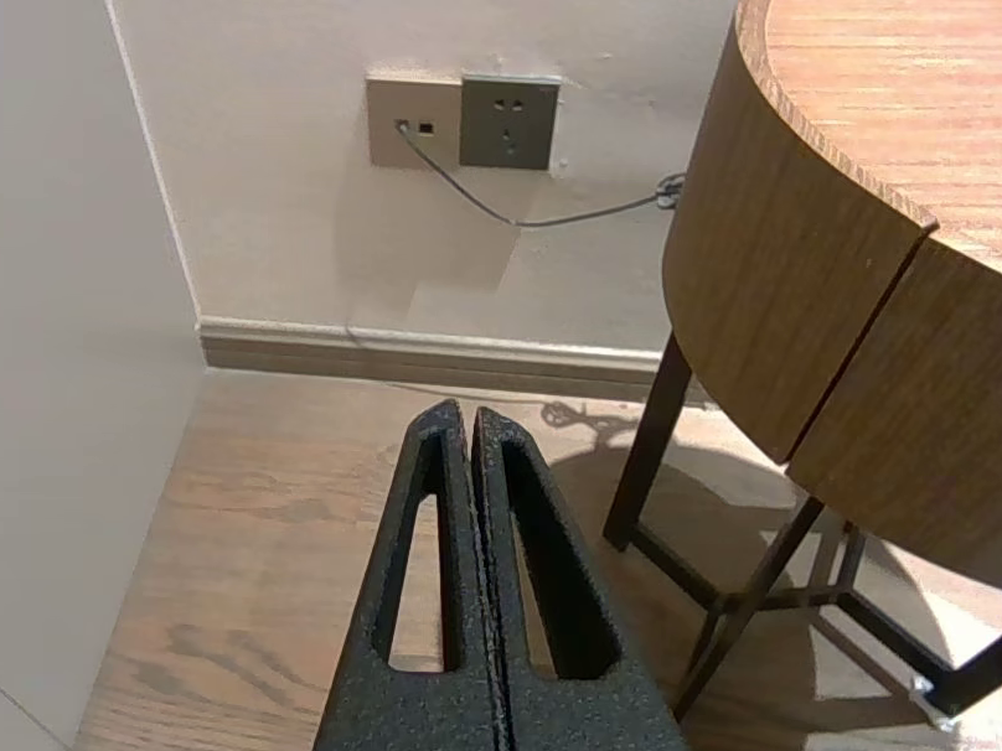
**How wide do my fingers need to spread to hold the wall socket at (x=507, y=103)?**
9.1 cm

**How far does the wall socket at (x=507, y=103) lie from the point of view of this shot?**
77.9 cm

